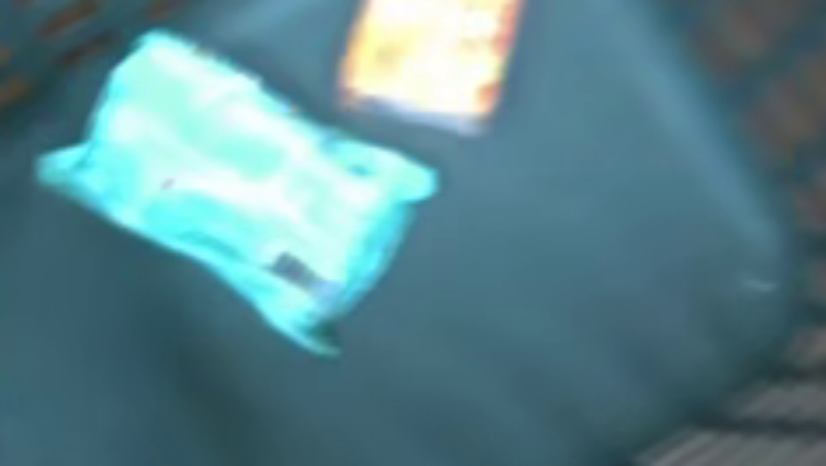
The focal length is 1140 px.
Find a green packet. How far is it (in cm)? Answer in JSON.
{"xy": [211, 169], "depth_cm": 41.0}
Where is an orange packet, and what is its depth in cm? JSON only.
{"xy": [435, 22], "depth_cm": 42.1}
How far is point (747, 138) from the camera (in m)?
0.42
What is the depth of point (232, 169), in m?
0.41
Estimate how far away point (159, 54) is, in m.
0.41
